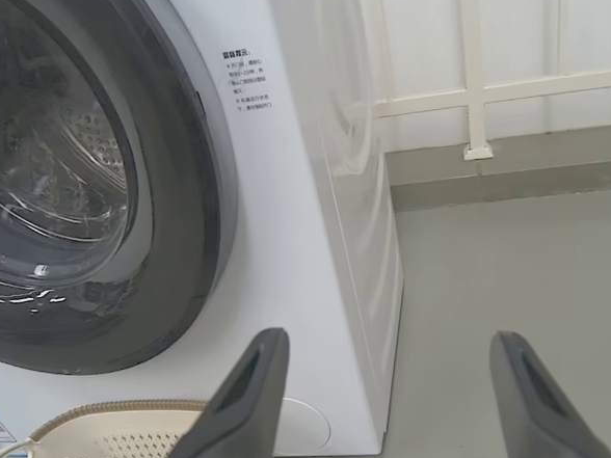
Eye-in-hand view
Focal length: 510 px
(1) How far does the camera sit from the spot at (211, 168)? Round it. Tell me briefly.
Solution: Seen from the camera, the spot at (211, 168) lies at a depth of 0.41 meters.
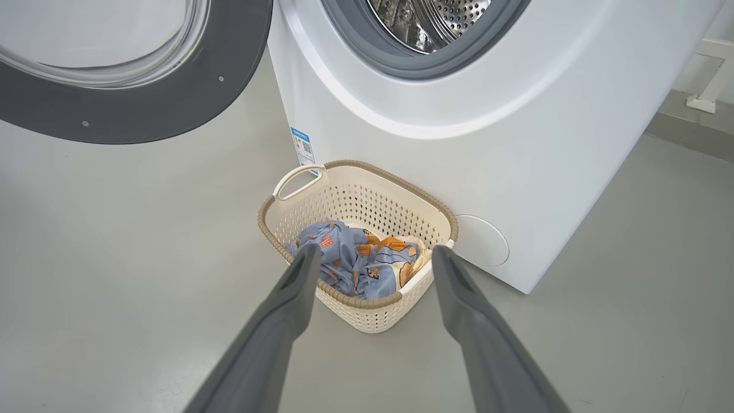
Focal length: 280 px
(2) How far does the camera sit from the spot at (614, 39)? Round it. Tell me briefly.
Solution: Seen from the camera, the spot at (614, 39) lies at a depth of 0.21 meters.
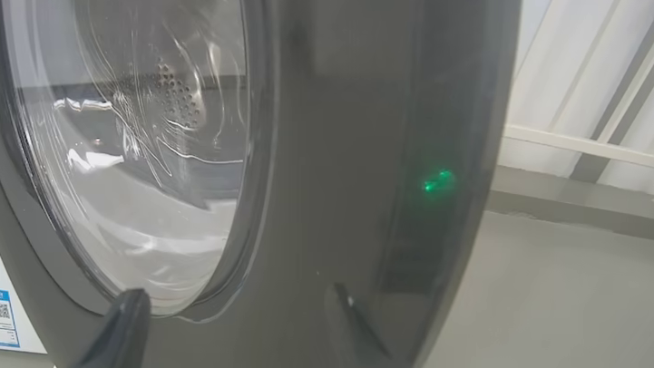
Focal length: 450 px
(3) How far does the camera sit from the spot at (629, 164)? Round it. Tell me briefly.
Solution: Seen from the camera, the spot at (629, 164) lies at a depth of 1.51 meters.
